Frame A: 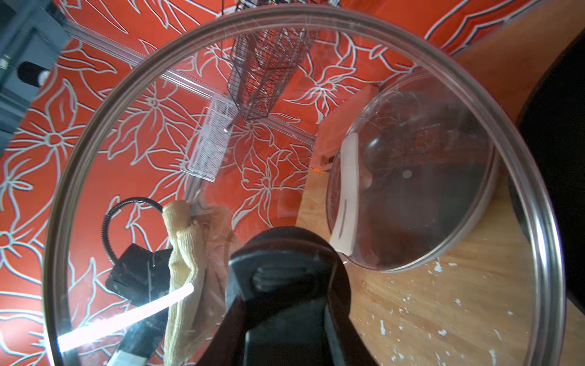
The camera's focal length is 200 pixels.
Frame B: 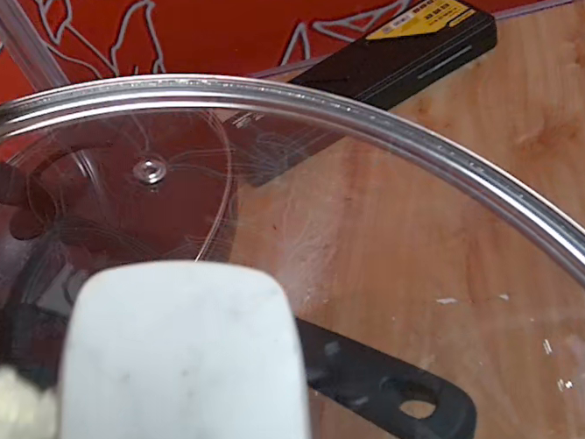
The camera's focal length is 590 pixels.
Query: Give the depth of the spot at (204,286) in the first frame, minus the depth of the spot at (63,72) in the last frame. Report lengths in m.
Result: -0.591 metres
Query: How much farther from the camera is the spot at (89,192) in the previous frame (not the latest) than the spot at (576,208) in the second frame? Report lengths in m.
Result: 0.233 metres
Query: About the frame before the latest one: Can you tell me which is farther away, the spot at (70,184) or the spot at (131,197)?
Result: the spot at (131,197)
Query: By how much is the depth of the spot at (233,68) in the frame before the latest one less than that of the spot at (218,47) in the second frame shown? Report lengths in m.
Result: 0.121 metres
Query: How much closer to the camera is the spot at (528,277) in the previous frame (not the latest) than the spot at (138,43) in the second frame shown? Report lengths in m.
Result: 0.552 metres
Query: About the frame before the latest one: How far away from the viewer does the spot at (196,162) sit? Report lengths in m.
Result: 0.769 metres
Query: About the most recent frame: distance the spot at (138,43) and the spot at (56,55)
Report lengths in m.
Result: 0.137 metres
